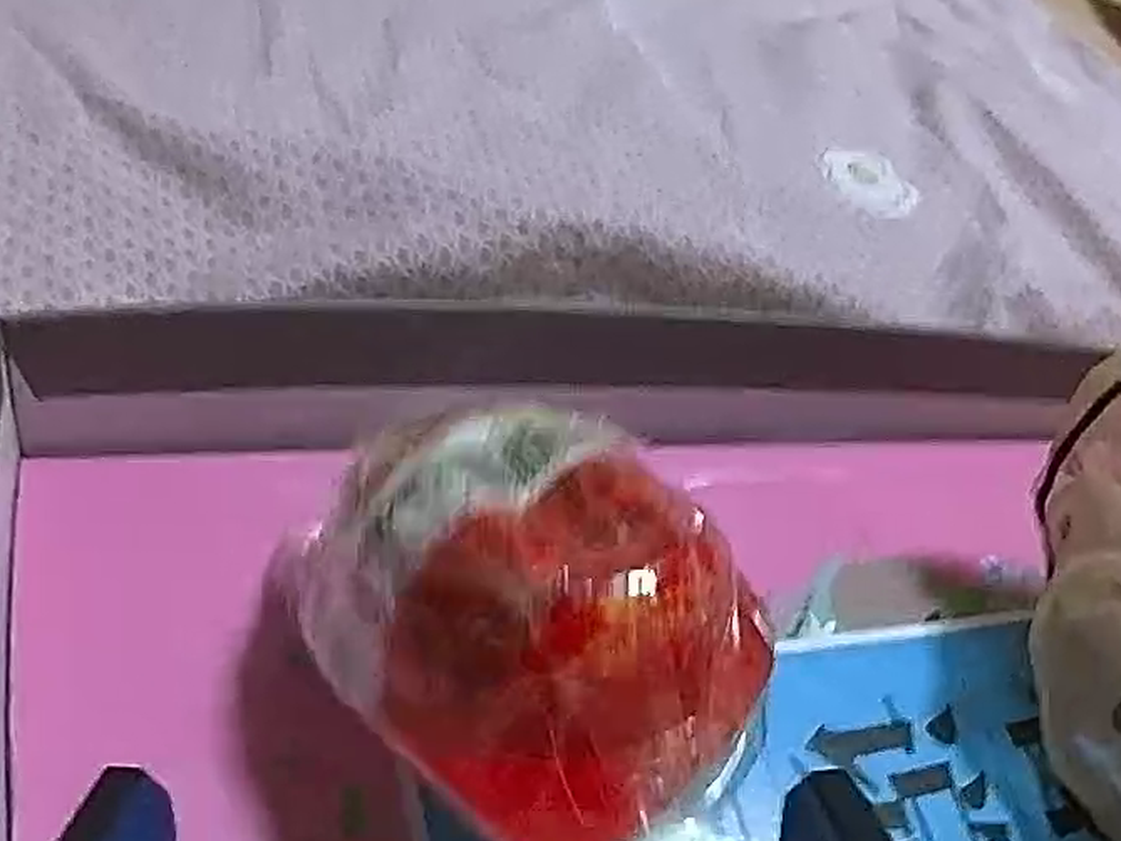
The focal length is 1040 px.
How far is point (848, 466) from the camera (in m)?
0.214
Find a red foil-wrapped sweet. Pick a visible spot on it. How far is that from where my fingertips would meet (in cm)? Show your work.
Where the fingertips would meet: pixel (485, 781), depth: about 13.1 cm
Red foil-wrapped sweet: pixel (506, 592), depth: about 11.2 cm
Forward = object depth - fingertip depth = 11.2 - 13.1 = -1.9 cm
Right of the fingertips: about 0.2 cm
Down from the fingertips: about -2.6 cm
Distance = sqrt(forward^2 + right^2 + down^2) = sqrt((-1.9)^2 + 0.2^2 + (-2.6)^2) = 3.2 cm
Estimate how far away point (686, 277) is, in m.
0.228
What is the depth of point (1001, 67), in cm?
43.6
